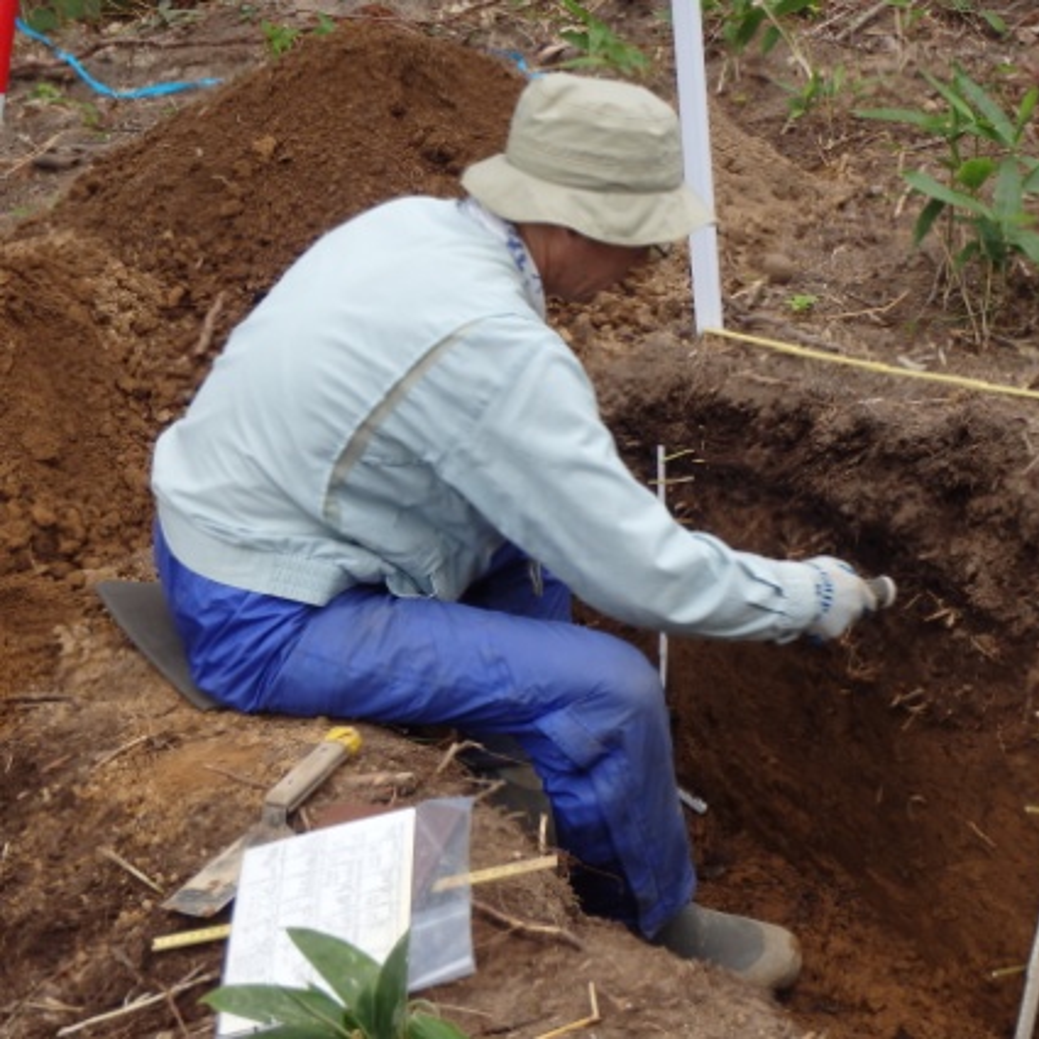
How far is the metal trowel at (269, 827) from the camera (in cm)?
220.5
